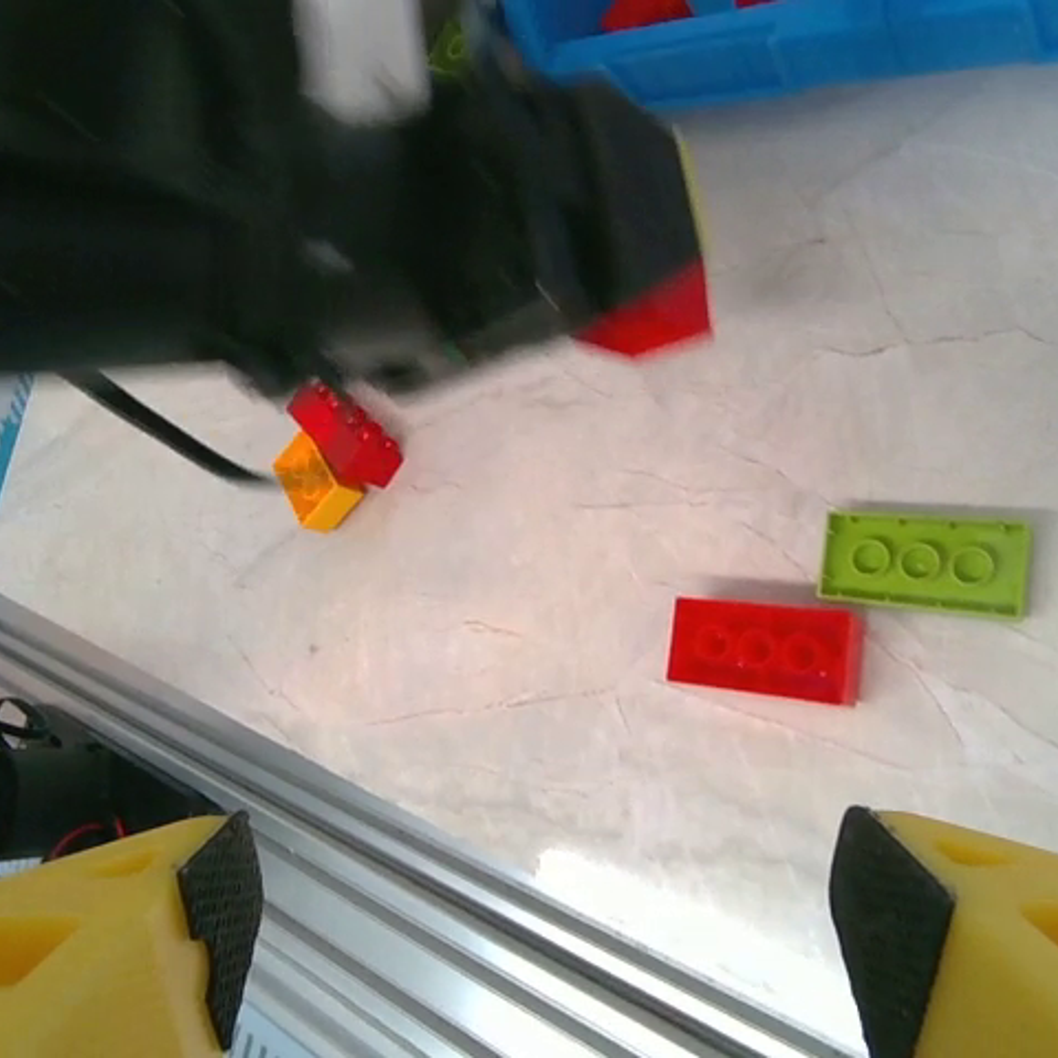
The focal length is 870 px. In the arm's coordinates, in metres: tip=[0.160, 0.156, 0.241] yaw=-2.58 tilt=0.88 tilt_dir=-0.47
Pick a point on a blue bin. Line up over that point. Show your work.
Blue bin: at (728, 54)
Spot straight below the gripper: (920, 795)
Gap right in the picture ≈ -0.028 m
Gap up in the picture ≈ 0.276 m
Picture right, in the arm's axes = (cos(yaw), sin(yaw)) = (cos(-2.58), sin(-2.58)) = (-0.846, -0.533)
Picture up, in the arm's axes = (-sin(yaw), cos(yaw)) = (0.533, -0.846)
Move = gap right * picture right + gap up * picture up = -0.028 * (-0.846, -0.533) + 0.276 * (0.533, -0.846) = (0.171, -0.219) m
New position = tip + move = (0.160, 0.156) + (0.171, -0.219) = (0.331, -0.063) m
Length of the move = sqrt(0.171^2 + (-0.219)^2) = 0.278 m
Lined up before the move (within 0.02 m)? 0.278 >= 0.02, so no
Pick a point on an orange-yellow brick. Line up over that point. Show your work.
Orange-yellow brick: at (322, 501)
Spot straight below the gripper: (920, 795)
Gap right in the picture ≈ -0.262 m
Gap up in the picture ≈ 0.142 m
Picture right, in the arm's axes = (cos(yaw), sin(yaw)) = (cos(-2.58), sin(-2.58)) = (-0.846, -0.533)
Picture up, in the arm's axes = (-sin(yaw), cos(yaw)) = (0.533, -0.846)
Move = gap right * picture right + gap up * picture up = -0.262 * (-0.846, -0.533) + 0.142 * (0.533, -0.846) = (0.297, 0.020) m
New position = tip + move = (0.160, 0.156) + (0.297, 0.020) = (0.457, 0.176) m
Length of the move = sqrt(0.297^2 + 0.020^2) = 0.298 m
Lined up before the move (within 0.02 m)? 0.298 >= 0.02, so no
